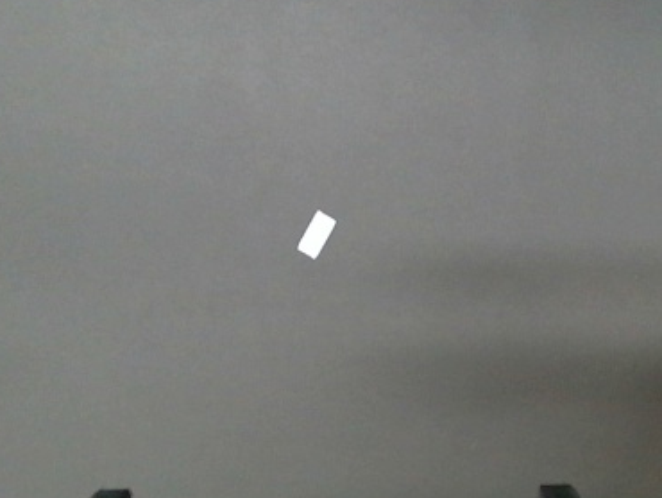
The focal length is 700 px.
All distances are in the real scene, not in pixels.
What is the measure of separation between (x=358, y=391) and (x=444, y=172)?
0.200m

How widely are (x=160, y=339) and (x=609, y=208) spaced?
384 mm

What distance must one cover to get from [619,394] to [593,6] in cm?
32.0

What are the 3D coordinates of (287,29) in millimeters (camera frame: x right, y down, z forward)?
(-32, -164, 527)

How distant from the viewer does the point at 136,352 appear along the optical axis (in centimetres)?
59.8

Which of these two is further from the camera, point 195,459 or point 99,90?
point 195,459

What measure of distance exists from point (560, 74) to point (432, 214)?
0.144 m

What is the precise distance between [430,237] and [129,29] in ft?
0.911

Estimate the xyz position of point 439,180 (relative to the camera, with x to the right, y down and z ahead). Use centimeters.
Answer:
(8.6, -5.4, 54.5)

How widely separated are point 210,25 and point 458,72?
0.190 m

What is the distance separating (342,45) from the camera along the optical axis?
527mm

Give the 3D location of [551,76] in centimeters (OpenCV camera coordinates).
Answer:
(16.8, -13.1, 51.9)

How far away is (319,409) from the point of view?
60.0cm

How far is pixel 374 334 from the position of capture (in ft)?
1.903

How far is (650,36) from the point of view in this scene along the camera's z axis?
0.506 m

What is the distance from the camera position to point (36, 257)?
0.582 metres

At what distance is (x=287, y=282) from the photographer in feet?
1.883

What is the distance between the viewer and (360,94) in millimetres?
534

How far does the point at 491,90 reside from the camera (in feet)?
1.725

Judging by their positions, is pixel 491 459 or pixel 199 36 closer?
pixel 199 36
